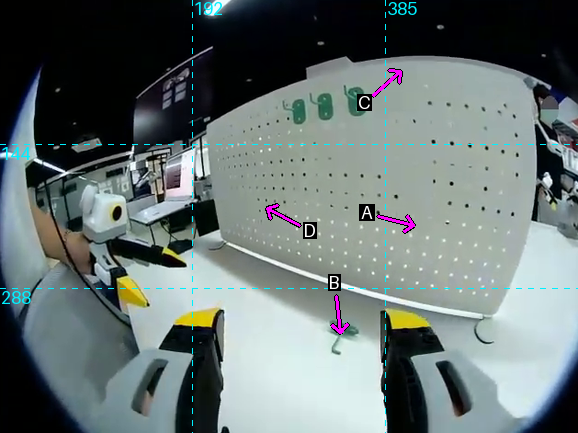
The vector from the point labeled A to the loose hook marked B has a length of 182 mm.
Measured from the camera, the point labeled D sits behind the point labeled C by 239 mm.
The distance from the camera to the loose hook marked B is 233 mm.
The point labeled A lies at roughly 228 mm from the camera.
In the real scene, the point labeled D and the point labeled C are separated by 353 mm, point to point.
